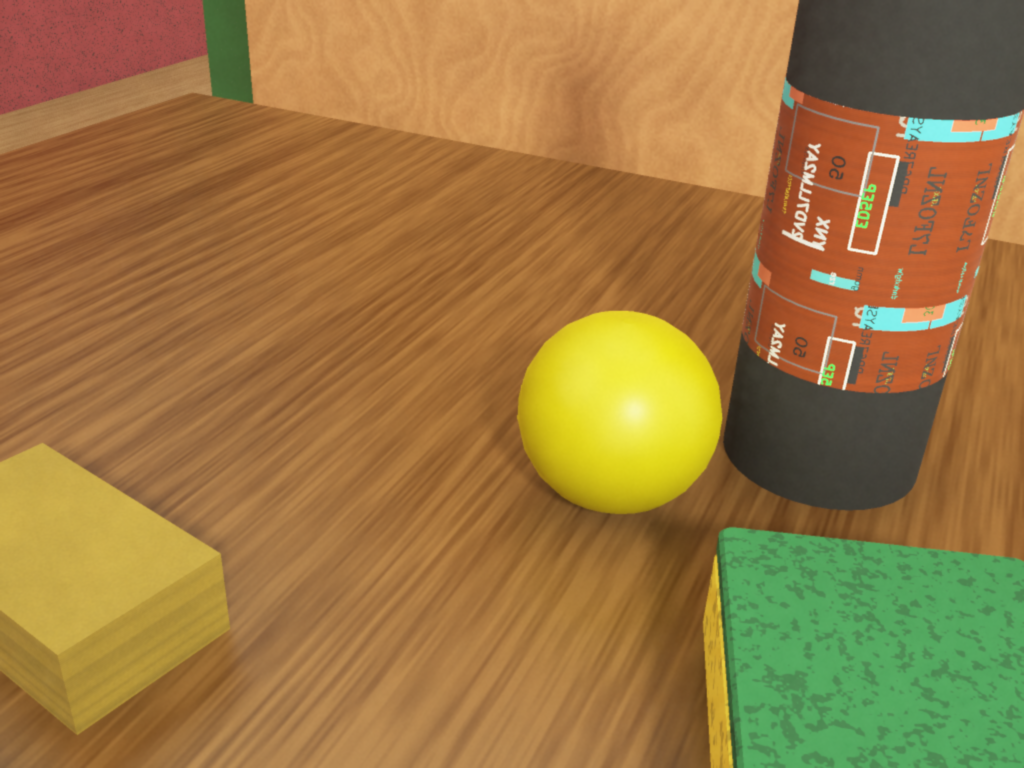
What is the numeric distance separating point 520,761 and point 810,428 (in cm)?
12.9

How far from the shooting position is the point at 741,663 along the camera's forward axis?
206mm

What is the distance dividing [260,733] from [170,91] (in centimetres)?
335.6

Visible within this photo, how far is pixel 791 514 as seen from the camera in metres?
0.299

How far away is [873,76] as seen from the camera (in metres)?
0.245

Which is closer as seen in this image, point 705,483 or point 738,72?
point 705,483

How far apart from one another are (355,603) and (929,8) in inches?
7.70

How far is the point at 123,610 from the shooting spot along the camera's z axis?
221 mm

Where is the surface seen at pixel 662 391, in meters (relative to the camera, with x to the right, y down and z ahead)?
(0.038, 0.002, 0.263)

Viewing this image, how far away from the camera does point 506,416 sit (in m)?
0.339

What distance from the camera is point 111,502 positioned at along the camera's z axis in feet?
0.829

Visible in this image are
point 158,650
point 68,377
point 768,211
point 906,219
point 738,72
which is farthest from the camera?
point 738,72

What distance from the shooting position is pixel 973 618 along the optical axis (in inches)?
8.66

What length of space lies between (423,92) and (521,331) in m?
0.340

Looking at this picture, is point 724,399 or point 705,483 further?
point 724,399

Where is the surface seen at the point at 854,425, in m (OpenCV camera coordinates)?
(0.095, 0.012, 0.288)

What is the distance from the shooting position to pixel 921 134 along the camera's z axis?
24.6 cm
